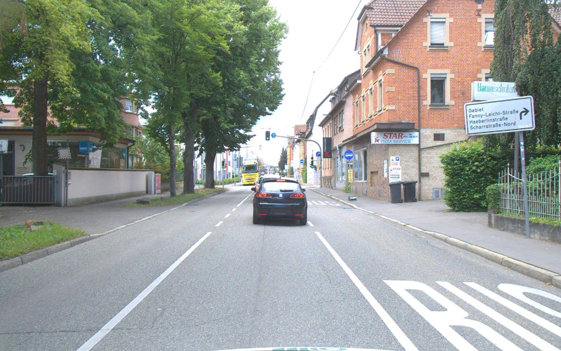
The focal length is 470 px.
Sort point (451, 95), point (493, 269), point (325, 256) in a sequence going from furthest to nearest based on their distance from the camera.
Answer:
point (451, 95) → point (325, 256) → point (493, 269)

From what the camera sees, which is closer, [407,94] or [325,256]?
[325,256]

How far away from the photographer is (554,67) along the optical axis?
1494 cm

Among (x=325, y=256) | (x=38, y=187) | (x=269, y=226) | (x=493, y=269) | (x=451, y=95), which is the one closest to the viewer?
(x=493, y=269)

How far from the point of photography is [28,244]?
949 centimetres

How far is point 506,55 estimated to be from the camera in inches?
578

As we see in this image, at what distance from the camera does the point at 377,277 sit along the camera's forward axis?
284 inches

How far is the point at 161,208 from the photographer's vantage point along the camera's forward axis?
2221 centimetres

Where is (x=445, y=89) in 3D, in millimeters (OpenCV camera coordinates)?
(8708, -4333, 25657)

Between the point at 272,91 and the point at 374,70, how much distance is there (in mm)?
19991

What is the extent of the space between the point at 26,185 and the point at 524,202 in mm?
20248

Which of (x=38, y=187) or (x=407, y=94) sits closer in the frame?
(x=38, y=187)

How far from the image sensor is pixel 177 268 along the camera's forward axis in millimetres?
7733

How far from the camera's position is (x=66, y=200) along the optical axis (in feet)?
72.4

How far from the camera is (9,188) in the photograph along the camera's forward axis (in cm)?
2139

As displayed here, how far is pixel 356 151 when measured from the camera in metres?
35.0

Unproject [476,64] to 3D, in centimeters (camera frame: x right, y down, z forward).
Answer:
(1041, -560, 2559)

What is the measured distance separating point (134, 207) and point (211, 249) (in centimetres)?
1386

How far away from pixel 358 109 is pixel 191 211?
60.1 ft

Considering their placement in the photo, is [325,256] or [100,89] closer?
[325,256]

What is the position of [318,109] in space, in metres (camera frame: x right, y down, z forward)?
(5.06, -9.04, 70.72)

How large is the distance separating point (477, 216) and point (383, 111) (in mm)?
11237

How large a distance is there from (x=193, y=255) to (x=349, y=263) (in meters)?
2.97
